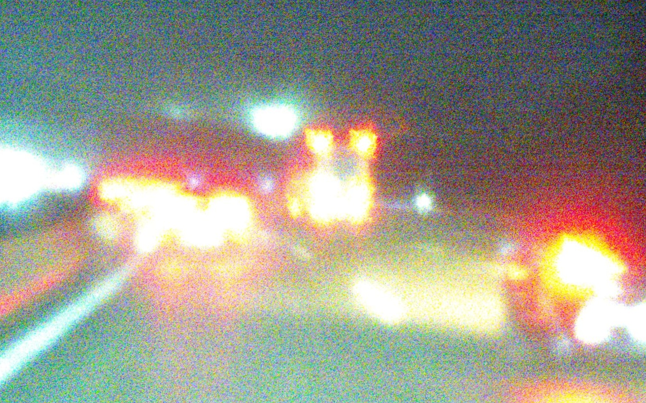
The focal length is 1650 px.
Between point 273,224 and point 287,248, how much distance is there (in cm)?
59

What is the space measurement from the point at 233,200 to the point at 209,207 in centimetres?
54

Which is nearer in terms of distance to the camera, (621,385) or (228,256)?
(621,385)

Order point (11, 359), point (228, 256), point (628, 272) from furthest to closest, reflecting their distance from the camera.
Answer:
point (228, 256)
point (11, 359)
point (628, 272)

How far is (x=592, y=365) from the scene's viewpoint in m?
12.1

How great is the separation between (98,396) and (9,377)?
151 centimetres

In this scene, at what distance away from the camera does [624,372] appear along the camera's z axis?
483 inches

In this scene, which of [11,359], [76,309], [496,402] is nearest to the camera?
[496,402]

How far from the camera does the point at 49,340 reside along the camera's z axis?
16260mm

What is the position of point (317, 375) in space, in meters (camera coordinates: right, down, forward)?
(-0.04, 1.37, 13.07)

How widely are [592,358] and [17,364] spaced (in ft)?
16.2

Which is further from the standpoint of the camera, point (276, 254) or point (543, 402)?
point (276, 254)

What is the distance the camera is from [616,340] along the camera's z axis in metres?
12.2

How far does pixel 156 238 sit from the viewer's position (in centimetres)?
3544

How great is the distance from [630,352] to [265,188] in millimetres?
23586

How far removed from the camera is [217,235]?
35.4 m

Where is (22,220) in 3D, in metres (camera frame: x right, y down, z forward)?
(-5.45, 0.35, 29.83)

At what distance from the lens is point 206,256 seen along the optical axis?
35523 millimetres

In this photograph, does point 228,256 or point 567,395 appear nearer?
point 567,395

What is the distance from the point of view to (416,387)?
1264cm

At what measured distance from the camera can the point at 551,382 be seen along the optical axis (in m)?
12.9

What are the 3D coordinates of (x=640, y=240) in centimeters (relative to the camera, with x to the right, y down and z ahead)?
(237, 29, 1237)

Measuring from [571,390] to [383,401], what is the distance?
1545 millimetres
